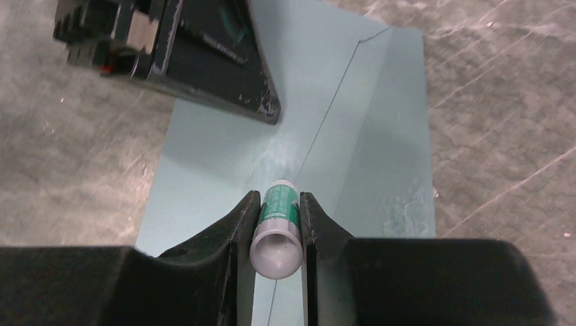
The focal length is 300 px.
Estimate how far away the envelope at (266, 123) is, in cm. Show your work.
Real size ≈ 15.5 cm
Opposite edges: (167, 130), (426, 113)
Size in pixels = √((426 − 167)² + (130 − 113)²) = 260 px
Distance = focal length × real size / size in pixels = 300 × 15.5 / 260 = 17.9 cm
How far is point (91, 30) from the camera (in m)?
0.081
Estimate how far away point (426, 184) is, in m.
0.159
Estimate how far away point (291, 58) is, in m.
0.175
